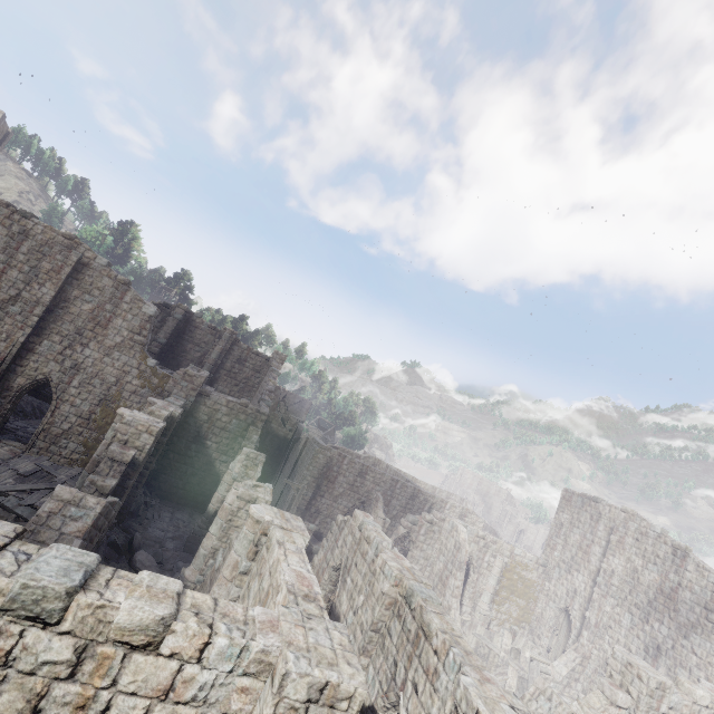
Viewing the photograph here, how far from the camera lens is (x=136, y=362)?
72.0ft

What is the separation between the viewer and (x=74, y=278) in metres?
21.0

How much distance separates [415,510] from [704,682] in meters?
17.7

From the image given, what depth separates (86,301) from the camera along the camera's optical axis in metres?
21.2

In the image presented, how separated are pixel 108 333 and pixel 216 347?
10487 mm

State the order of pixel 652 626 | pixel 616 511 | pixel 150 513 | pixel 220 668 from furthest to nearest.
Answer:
1. pixel 616 511
2. pixel 652 626
3. pixel 150 513
4. pixel 220 668

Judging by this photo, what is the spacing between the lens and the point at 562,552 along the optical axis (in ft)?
91.6

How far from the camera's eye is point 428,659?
802 centimetres

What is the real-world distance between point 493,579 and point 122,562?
79.5 feet

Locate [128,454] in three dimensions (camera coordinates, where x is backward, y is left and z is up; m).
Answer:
(-12.38, 7.91, -3.39)

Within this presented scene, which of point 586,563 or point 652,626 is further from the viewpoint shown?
point 586,563

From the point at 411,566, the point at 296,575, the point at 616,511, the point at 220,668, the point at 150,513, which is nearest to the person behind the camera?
the point at 220,668

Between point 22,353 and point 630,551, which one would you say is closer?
point 22,353

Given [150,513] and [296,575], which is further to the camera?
[150,513]

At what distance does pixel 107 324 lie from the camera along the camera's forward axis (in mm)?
21516

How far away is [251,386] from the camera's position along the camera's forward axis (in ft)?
108

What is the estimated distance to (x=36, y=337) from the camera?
66.9 feet

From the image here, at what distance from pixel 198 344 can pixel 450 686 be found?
30290mm

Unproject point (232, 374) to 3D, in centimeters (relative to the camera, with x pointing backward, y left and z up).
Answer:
(-3250, 1132, -157)

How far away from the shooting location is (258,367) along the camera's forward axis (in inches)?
1308

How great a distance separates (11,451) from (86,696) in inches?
859

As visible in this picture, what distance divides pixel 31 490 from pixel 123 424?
18.0 ft

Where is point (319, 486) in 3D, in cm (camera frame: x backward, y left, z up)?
(-2780, 291, -1012)
